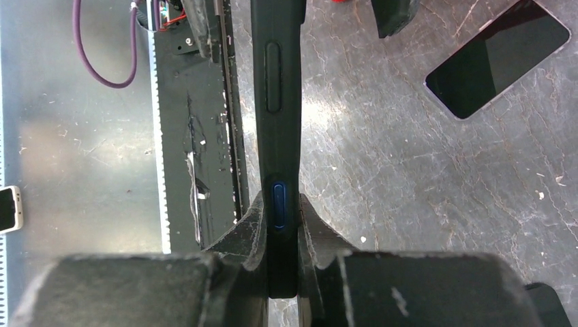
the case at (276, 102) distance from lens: 0.077 m.
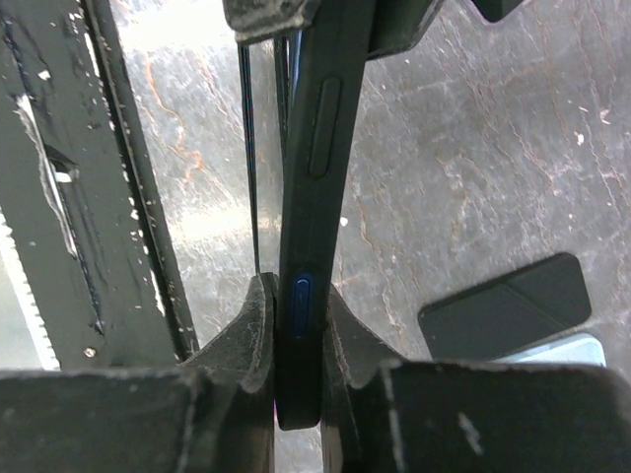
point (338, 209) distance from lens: 0.082 m.
